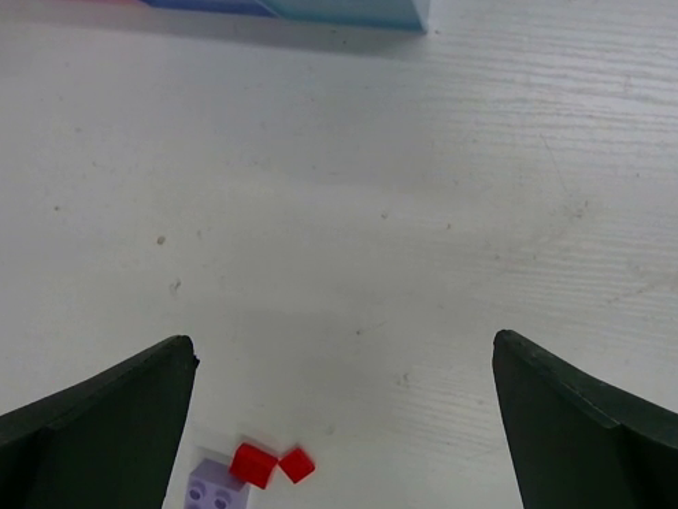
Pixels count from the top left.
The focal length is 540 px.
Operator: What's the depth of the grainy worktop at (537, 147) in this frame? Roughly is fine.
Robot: about 25 centimeters
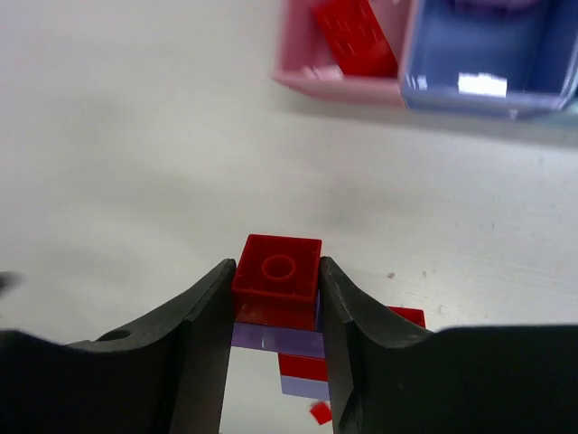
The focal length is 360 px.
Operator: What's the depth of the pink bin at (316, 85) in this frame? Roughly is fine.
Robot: about 20 centimeters
